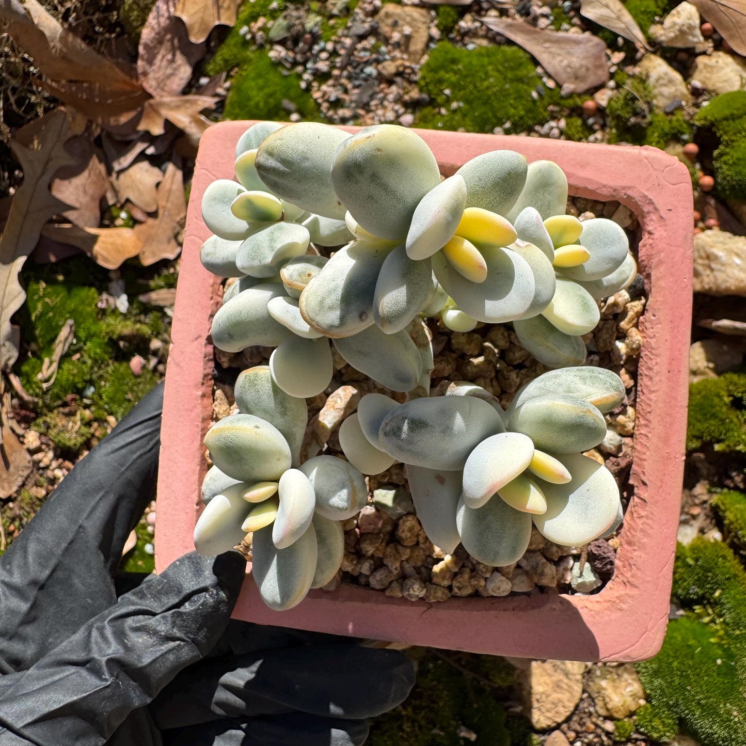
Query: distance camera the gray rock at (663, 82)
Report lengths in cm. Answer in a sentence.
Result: The depth of the gray rock at (663, 82) is 32.4 centimeters.
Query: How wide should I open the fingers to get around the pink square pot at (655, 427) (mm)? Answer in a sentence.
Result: Width-wise, the pink square pot at (655, 427) comes in at 130 millimeters.
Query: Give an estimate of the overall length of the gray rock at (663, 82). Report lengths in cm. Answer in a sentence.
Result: Measured end to end, the gray rock at (663, 82) is approximately 2.0 centimeters.
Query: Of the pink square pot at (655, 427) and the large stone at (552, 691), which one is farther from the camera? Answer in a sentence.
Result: In this photo, of the large stone at (552, 691) and the pink square pot at (655, 427), the more distant one is the large stone.
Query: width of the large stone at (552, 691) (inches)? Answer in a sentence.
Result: The estimated width of the large stone at (552, 691) is 0.8 inches.
